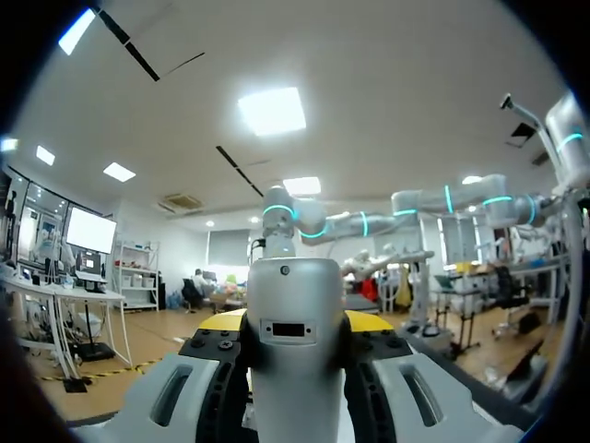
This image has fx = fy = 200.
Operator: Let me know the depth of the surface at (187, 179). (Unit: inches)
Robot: I'd say 117.0 in.
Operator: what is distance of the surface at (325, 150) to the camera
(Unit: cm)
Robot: The camera is 252.1 cm from the surface at (325, 150).
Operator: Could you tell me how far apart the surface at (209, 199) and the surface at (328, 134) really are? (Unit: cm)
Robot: Roughly 289.7 cm.
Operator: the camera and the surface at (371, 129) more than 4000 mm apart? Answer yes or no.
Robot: no
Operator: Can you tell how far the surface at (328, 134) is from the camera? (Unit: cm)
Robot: Roughly 219.4 cm from the viewpoint.
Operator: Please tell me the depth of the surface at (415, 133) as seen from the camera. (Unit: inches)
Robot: Approximately 78.5 in.
